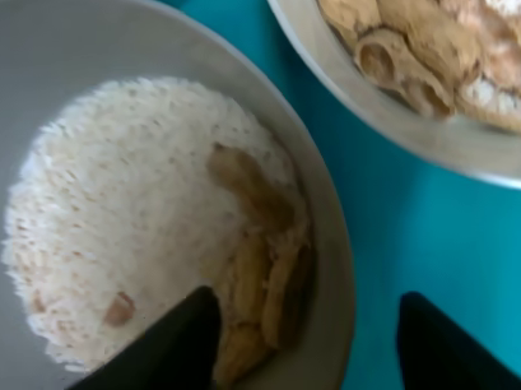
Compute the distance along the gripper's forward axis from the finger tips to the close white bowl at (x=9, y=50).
0.025 metres
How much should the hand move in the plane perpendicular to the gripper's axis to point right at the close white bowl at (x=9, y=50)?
Left: 0.068 metres / up: 0.054 metres
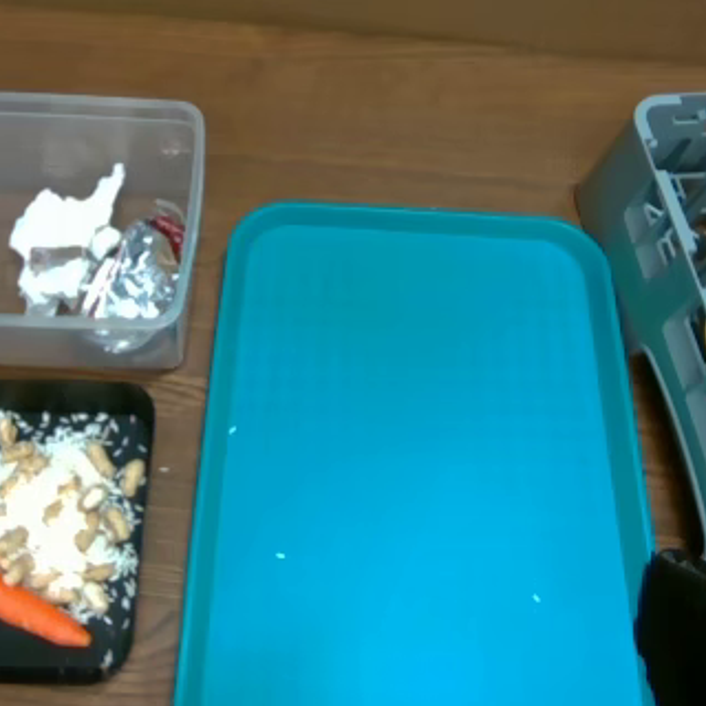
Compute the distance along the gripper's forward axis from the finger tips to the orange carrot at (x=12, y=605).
0.248 metres
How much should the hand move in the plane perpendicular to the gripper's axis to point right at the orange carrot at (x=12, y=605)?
Left: 0.178 metres / down: 0.277 metres
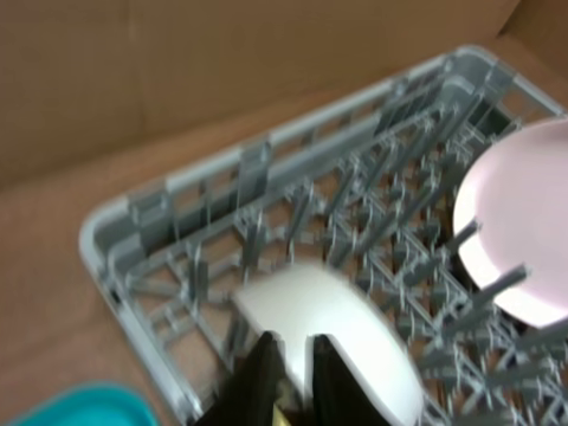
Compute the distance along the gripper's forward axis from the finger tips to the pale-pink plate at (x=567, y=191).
0.224 metres
